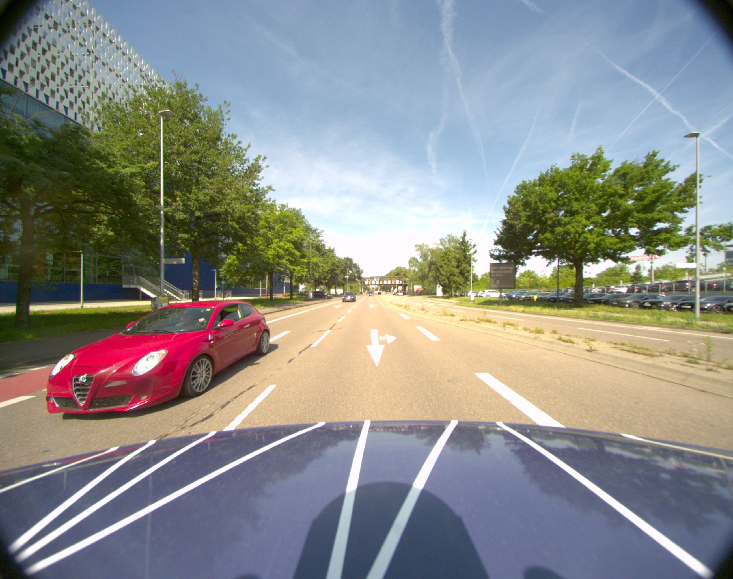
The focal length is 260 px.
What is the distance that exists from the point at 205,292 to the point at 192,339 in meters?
45.4

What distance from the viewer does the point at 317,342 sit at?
28.3 ft

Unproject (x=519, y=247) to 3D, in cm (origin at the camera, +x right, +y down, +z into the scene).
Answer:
(1550, -462, 2633)

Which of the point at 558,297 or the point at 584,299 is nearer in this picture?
the point at 584,299

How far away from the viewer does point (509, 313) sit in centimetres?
2061

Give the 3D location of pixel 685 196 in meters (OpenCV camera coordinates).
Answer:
(23.05, -6.97, 18.66)

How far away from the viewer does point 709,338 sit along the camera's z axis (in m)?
9.67

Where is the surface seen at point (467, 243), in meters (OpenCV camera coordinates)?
(19.09, -9.36, 49.65)

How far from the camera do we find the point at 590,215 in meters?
19.6

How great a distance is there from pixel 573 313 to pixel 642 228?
28.3 feet

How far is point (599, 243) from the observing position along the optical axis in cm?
1781

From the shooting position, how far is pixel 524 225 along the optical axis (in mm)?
21836

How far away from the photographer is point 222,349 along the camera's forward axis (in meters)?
4.65

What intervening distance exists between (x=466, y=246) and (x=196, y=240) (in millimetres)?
44208

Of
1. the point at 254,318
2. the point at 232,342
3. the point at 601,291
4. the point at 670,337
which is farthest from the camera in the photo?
the point at 601,291

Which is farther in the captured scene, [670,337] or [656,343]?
[670,337]

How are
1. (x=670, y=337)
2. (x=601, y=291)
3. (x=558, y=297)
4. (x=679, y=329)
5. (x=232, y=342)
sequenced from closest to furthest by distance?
1. (x=232, y=342)
2. (x=670, y=337)
3. (x=679, y=329)
4. (x=558, y=297)
5. (x=601, y=291)

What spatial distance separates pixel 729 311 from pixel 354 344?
2348cm

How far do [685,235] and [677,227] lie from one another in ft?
12.4

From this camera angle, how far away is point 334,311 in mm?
20765

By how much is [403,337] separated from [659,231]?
25865 mm

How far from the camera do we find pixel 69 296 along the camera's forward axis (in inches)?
933

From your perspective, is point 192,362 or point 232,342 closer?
point 192,362
